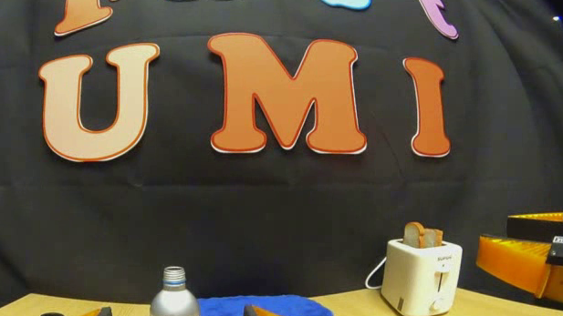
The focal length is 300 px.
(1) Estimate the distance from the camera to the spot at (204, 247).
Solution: 59.3 cm
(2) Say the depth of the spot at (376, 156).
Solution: 73.0 cm
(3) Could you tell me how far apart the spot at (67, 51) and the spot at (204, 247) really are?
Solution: 67.2 cm
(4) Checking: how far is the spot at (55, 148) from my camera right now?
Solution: 52.6 cm
